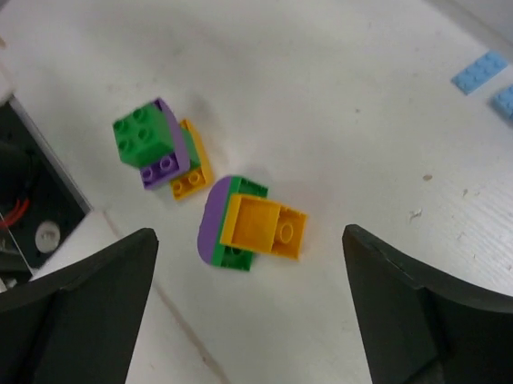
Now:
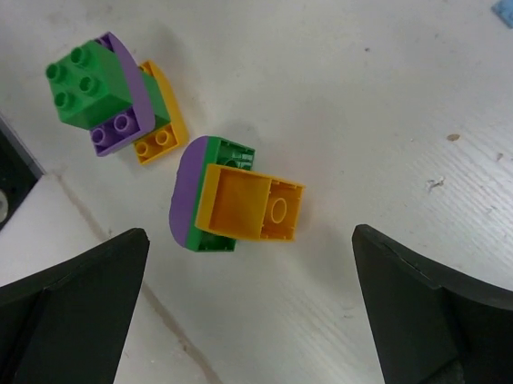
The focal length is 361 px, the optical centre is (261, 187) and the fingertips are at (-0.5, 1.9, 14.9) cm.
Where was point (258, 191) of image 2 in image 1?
[269, 215]
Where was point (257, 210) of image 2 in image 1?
[269, 229]
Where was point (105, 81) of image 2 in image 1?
[156, 132]
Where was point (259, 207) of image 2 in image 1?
[270, 227]
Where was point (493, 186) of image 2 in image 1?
[462, 216]
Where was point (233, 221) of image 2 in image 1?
[250, 238]
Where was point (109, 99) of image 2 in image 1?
[158, 145]
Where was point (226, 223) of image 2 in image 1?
[244, 240]
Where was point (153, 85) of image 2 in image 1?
[188, 137]
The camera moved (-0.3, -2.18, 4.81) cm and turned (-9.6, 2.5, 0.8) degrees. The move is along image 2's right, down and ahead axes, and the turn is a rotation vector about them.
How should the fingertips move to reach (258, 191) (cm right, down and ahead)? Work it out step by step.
In image 1: (269, 215)
Lens distortion: small
Without the rotation = (269, 215) rotated by (9.6, -2.5, -0.8) degrees = (253, 154)
Parallax in y = 154 - 191 = -37 px
Pixels from centre = 154 - 187 = -33 px
Depth = (focal length · move down - pixels from centre · move ahead) / parallax = (361 · (-2.18) - (-33) · 4.81) / (-37) = (-786.98 - (-158.73)) / (-37) = -628.25 / (-37) = 17.0 cm
Right of the camera = (x - centre x) · depth / focal length = (258 - 261) · 17.0 / 361 = -0.1 cm
Down from the camera = (y - centre y) · depth / focal length = (191 - 187) · 17.0 / 361 = 0.2 cm
From the fingertips = (right, down, depth) - fingertips = (-0.1, 0.2, 17.0) - (-0.5, 1.9, 14.9) = (0.4, -1.7, 2.1) cm
Between the fingers? no
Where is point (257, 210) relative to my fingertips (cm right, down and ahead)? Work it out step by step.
In image 1: (269, 229)
Lens distortion: small
Without the rotation = (269, 229) rotated by (9.6, -2.5, -0.8) degrees = (253, 168)
Parallax in y = 168 - 210 = -42 px
Pixels from centre = 168 - 187 = -19 px
Depth = (focal length · move down - pixels from centre · move ahead) / parallax = (361 · (-2.18) - (-19) · 4.81) / (-42) = (-786.98 - (-91.39)) / (-42) = -695.59 / (-42) = 16.6 cm
Right of the camera = (x - centre x) · depth / focal length = (257 - 261) · 16.6 / 361 = -0.2 cm
Down from the camera = (y - centre y) · depth / focal length = (210 - 187) · 16.6 / 361 = 1.1 cm
From the fingertips = (right, down, depth) - fingertips = (-0.2, 1.1, 16.6) - (-0.5, 1.9, 14.9) = (0.3, -0.8, 1.7) cm
Between the fingers? no
